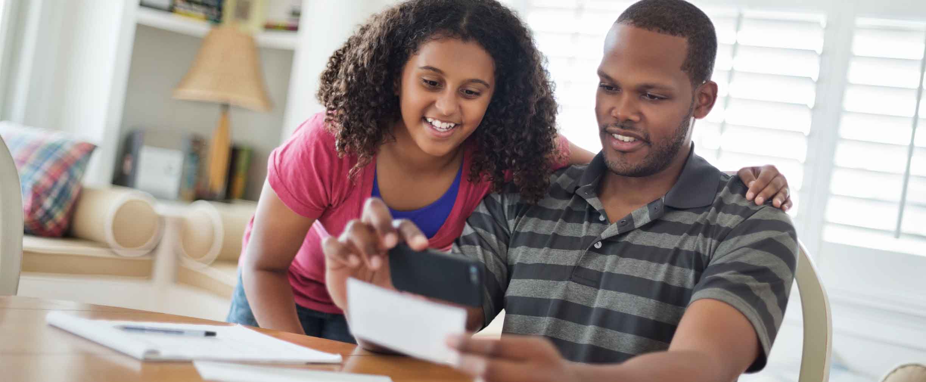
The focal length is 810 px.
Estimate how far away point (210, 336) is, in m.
0.968
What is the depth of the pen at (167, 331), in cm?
102.5
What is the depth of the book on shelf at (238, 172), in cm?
366.2
